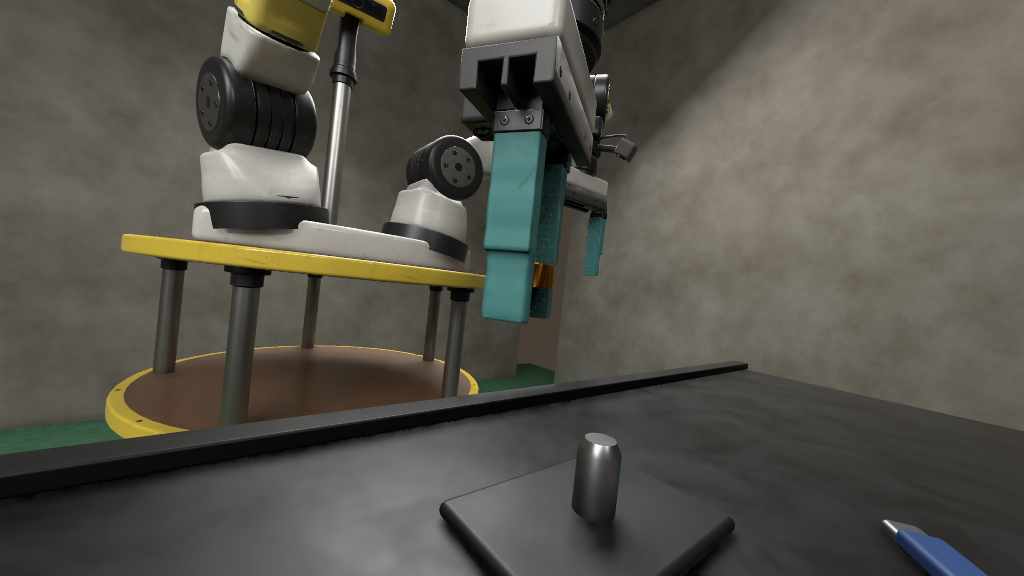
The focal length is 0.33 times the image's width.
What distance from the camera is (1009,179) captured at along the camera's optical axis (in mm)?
1384

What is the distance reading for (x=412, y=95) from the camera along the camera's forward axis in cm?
270.1

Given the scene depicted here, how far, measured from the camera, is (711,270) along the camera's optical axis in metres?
2.185

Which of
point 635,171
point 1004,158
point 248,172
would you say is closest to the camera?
point 248,172

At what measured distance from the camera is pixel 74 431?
1696 millimetres

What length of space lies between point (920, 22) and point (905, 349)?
1.419 meters

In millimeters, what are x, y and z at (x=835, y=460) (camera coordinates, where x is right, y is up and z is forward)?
(271, -145, 308)

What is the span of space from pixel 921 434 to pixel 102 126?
9.614 feet

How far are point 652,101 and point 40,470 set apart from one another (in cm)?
302.9

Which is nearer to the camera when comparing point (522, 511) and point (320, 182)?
point (522, 511)

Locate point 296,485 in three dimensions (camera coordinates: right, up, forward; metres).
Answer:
(-0.114, -0.104, 0.193)

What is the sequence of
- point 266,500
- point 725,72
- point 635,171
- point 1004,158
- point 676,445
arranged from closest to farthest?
point 266,500 → point 676,445 → point 1004,158 → point 725,72 → point 635,171

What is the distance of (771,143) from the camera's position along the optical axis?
78.56 inches

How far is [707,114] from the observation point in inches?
89.50

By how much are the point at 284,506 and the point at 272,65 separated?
538mm

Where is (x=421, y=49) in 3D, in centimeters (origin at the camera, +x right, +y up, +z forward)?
(-66.9, 176.4, 271.6)

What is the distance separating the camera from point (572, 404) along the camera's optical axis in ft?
1.251

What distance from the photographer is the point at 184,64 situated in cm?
192.5

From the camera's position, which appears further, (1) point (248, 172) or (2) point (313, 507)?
(1) point (248, 172)

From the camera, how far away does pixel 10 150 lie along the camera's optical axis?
5.254 feet

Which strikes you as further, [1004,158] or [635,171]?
[635,171]

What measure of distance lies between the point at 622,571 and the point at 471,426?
16.7cm

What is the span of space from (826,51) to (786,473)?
2.469 m
